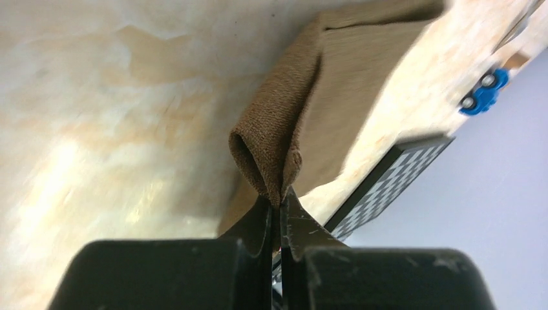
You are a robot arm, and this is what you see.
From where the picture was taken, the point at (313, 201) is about 43.4 cm away.
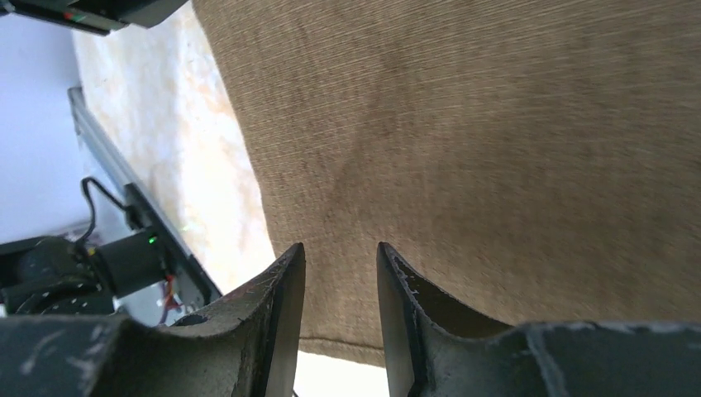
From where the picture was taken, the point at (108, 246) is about 38.3 cm away.
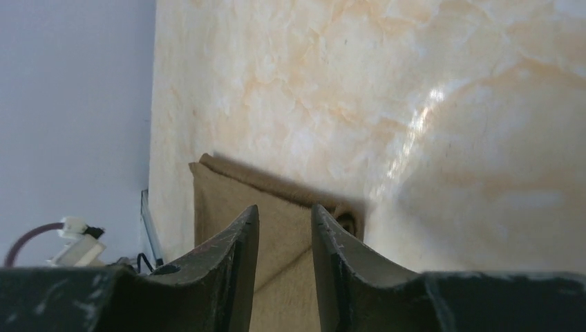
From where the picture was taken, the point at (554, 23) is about 9.5 cm away.
